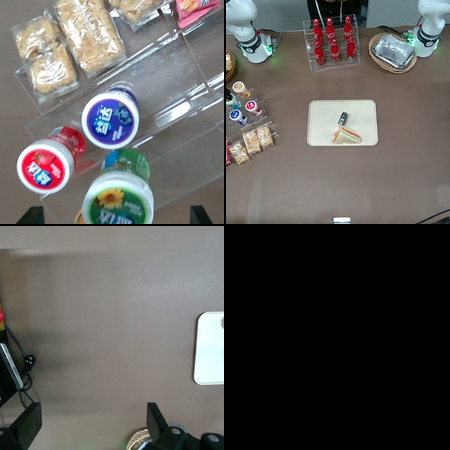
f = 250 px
the green gum @ <118, 207> offset from gripper (L/R) - left: 3 mm
the green gum @ <118, 207> approach depth from the jaw tips - 31 mm
